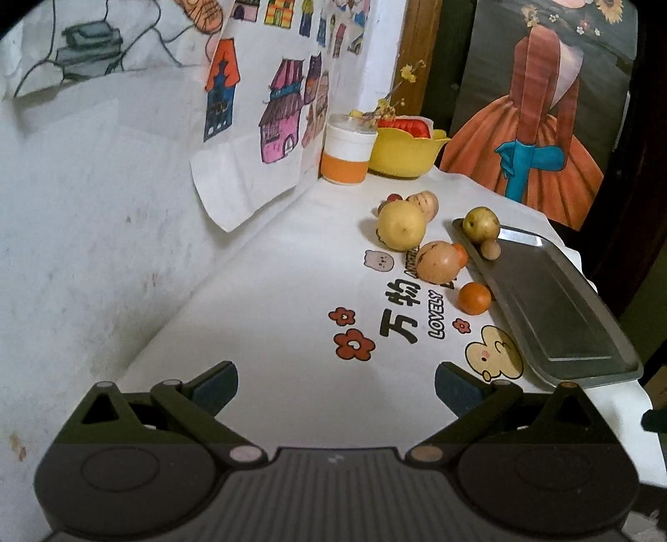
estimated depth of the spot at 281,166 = 31.3 cm
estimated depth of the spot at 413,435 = 17.4 cm
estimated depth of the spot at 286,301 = 25.0 cm
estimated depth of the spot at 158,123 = 14.4 cm
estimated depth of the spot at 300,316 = 24.1 cm
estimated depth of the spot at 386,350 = 22.7 cm
